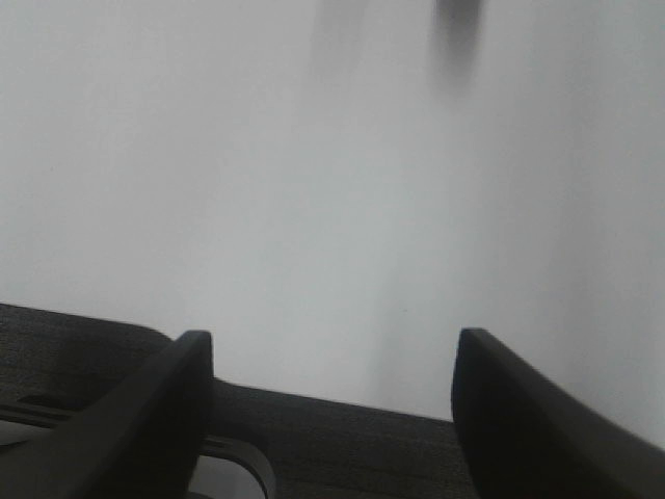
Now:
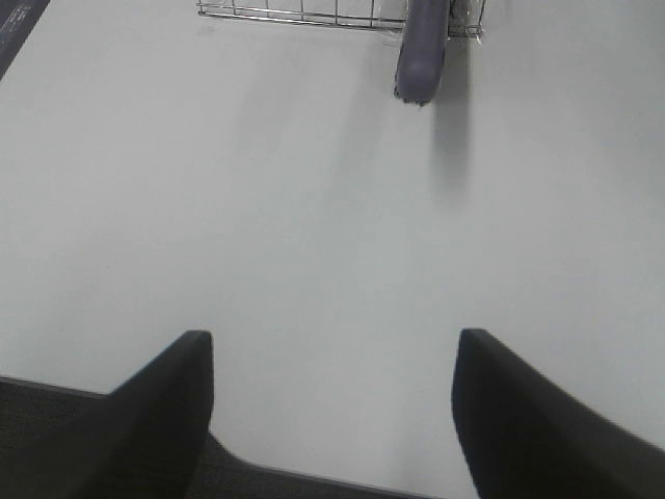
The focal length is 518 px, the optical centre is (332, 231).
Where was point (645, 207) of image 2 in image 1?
out of view
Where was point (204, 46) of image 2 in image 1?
out of view
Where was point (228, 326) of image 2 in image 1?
[195, 239]
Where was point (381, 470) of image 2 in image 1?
[359, 386]
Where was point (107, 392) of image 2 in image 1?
[72, 311]
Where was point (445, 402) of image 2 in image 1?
[427, 319]
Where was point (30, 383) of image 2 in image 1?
out of view
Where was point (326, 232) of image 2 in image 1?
[302, 121]
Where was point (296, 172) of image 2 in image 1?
[264, 37]
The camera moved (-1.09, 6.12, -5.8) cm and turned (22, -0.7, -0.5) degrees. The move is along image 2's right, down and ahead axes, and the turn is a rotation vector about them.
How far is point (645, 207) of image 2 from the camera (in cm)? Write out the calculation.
Match in image 1: out of view, so can't triangulate
Estimated depth ≈ 41.6 cm
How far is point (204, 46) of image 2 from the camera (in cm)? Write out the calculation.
Match in image 1: out of view, so can't triangulate
Estimated depth ≈ 53.2 cm
